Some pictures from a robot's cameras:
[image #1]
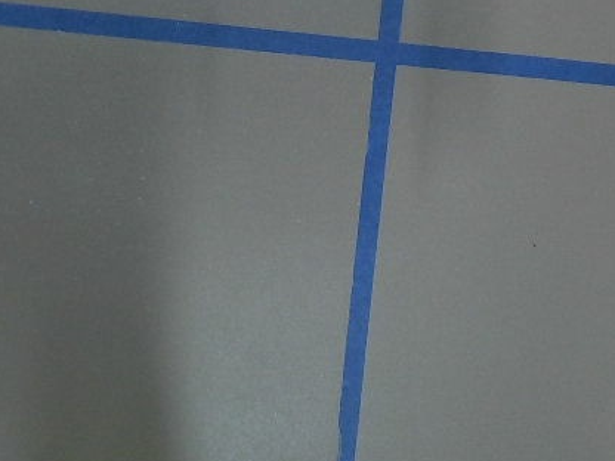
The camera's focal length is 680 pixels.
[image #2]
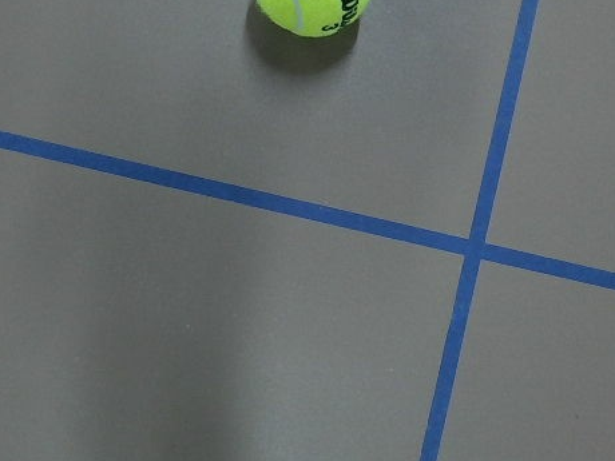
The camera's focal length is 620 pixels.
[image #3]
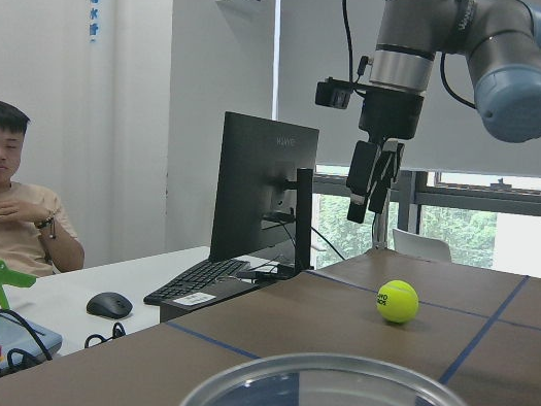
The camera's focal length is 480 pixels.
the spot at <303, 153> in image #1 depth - 32 cm.
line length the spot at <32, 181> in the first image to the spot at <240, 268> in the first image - 10 cm.
